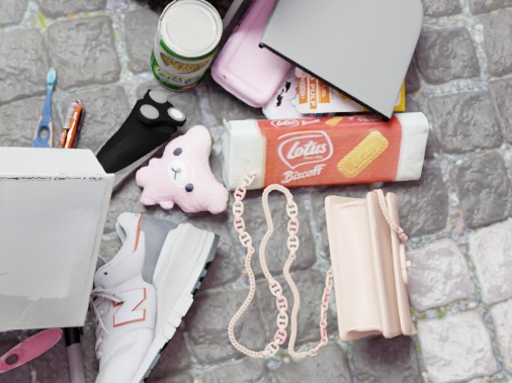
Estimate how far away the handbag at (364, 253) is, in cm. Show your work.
Edge pixels: (256, 172), (256, 358)
Actual size ≈ 20.3 cm
Size in the image = 358 − 172 = 186 px
Focal length ≈ 930 px
Depth = focal length × actual size / size in the image = 930 × 20.3 / 186 = 101.5 cm
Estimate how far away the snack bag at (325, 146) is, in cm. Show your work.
Edge pixels: (221, 156), (426, 146)
Actual size ≈ 22.6 cm
Size in the image = √((426 − 221)² + (156 − 146)²) = 205 px
Depth = focal length × actual size / size in the image = 930 × 22.6 / 205 = 102.5 cm
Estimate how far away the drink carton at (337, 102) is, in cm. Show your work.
Edge pixels: (297, 90), (405, 90)
Actual size ≈ 12.0 cm
Size in the image = 405 − 297 = 108 px
Depth = focal length × actual size / size in the image = 930 × 12.0 / 108 = 103.3 cm
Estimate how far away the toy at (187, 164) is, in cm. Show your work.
Edge pixels: (137, 185), (224, 185)
Actual size ≈ 9.5 cm
Size in the image = 224 − 137 = 87 px
Depth = focal length × actual size / size in the image = 930 × 9.5 / 87 = 101.6 cm
